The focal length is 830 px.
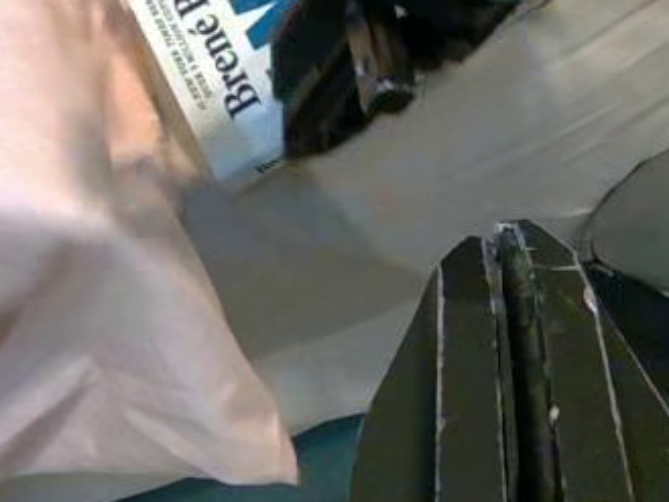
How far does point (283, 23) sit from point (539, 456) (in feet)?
0.67

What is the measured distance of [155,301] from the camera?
0.871ft

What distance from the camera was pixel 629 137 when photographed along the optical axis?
330 millimetres

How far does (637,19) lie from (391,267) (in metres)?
0.14

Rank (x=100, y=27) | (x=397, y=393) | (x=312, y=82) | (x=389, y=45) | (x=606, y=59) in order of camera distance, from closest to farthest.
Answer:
(x=397, y=393) < (x=389, y=45) < (x=312, y=82) < (x=606, y=59) < (x=100, y=27)

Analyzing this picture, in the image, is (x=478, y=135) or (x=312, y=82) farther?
(x=478, y=135)

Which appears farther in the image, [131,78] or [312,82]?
[131,78]

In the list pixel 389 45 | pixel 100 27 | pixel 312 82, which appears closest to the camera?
pixel 389 45

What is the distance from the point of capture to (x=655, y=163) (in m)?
0.34

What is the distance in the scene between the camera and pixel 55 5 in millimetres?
347

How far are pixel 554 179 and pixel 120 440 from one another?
0.622 feet

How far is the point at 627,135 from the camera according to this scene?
32.9 centimetres

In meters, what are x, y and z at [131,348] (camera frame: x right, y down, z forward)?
(-0.061, 0.029, 0.267)

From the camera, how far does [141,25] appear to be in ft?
1.13

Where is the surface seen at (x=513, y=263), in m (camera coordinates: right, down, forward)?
(0.020, 0.001, 0.094)

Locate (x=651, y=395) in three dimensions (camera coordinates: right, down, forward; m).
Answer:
(0.029, 0.013, 0.076)

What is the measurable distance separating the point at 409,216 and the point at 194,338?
0.10 m

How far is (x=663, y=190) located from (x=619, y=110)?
0.118ft

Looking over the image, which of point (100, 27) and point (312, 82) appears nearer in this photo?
point (312, 82)

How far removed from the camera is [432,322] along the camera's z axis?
85 mm

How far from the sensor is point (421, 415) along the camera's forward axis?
7.6cm

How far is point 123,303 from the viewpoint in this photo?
260 millimetres

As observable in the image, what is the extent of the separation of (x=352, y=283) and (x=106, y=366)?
11.9 centimetres
